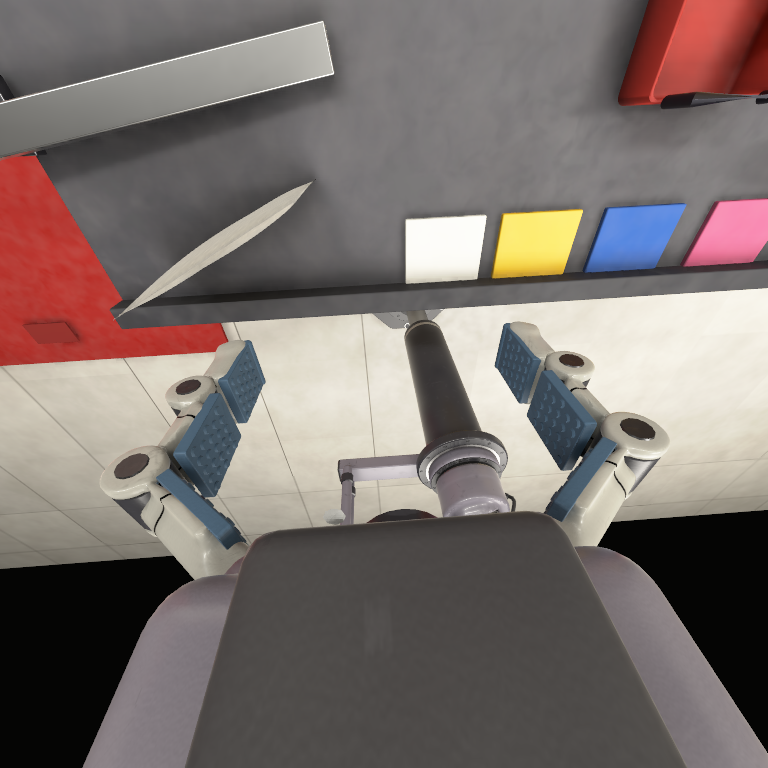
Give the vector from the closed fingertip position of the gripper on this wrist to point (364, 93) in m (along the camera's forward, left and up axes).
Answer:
(0.172, 0.017, 0.276)

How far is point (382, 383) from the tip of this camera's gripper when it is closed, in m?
1.465

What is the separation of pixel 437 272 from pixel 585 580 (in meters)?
0.433

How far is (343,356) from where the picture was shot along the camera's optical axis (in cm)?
148.6

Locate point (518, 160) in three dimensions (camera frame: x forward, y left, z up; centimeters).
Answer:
(35.4, -15.3, 25.4)

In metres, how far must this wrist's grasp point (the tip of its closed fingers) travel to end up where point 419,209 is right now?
0.314

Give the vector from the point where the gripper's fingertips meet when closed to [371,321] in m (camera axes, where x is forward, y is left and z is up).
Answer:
(1.239, 0.053, 0.262)

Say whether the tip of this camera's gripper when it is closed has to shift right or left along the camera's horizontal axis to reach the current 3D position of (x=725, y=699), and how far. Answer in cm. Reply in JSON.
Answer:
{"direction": "right", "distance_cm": 4.1}

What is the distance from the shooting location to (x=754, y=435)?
2.063 meters

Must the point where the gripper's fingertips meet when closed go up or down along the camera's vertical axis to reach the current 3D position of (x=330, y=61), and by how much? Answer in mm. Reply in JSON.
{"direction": "up", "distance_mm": 279}

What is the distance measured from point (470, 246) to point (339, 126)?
198 millimetres

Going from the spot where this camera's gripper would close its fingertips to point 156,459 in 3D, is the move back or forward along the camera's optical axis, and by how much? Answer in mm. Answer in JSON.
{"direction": "back", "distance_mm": 57}

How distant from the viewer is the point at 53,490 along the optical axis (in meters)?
2.007

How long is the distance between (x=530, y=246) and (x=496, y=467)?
0.352 meters

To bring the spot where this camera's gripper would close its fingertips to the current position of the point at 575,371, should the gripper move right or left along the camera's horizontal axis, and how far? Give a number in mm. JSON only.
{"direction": "right", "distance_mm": 66}

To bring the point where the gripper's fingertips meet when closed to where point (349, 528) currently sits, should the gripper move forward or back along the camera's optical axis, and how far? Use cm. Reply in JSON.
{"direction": "back", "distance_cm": 10.9}

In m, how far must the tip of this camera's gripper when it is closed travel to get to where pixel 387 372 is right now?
1.423

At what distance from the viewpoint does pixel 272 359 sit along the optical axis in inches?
58.03

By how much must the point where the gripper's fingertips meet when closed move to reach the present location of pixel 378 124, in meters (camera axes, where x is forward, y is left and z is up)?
(0.188, 0.004, 0.258)

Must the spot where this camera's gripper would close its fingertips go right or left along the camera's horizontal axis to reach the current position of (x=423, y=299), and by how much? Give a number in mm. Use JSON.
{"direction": "right", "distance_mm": 55}
